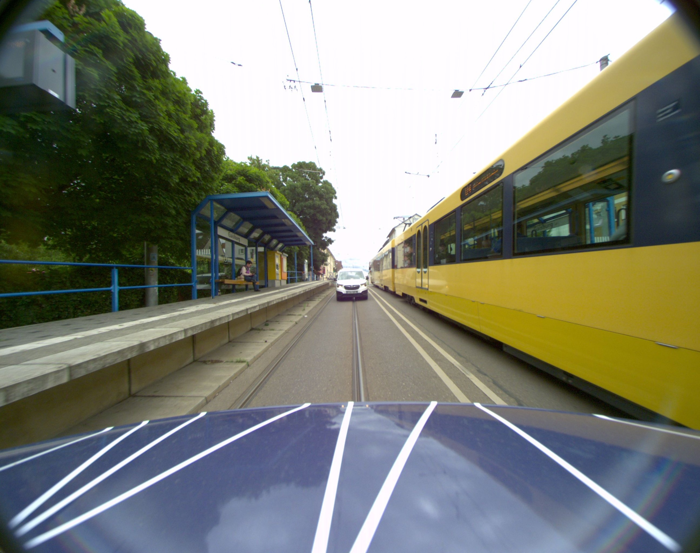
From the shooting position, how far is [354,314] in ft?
33.4

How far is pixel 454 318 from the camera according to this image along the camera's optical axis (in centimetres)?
540

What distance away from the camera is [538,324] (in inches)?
113

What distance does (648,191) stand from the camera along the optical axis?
5.99ft

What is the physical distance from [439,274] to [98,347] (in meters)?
6.25

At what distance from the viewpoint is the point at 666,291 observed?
1719 millimetres

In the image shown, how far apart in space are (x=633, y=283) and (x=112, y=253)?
1030cm

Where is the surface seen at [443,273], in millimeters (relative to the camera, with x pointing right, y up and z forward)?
(2231, 150, 5925)

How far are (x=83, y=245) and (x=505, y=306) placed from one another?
1062cm

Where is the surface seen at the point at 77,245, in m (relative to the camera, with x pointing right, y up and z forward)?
(-7.35, 0.91, 6.59)

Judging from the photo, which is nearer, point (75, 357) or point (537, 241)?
point (75, 357)

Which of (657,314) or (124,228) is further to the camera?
(124,228)

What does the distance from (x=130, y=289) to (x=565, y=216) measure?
498 inches

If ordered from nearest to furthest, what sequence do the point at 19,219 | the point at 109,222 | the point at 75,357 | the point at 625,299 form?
the point at 625,299 → the point at 75,357 → the point at 19,219 → the point at 109,222

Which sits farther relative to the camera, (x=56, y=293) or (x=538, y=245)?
(x=56, y=293)

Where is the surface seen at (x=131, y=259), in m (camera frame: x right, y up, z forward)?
(-7.37, 0.67, 8.24)

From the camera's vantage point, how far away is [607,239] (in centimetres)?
206

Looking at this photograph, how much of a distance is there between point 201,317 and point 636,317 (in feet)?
19.3

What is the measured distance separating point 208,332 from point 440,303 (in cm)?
503

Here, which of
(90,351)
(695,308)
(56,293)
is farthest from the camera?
(56,293)

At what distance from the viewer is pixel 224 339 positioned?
17.2ft

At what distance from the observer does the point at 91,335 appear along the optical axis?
3.53 m

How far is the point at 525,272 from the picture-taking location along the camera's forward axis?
10.3ft
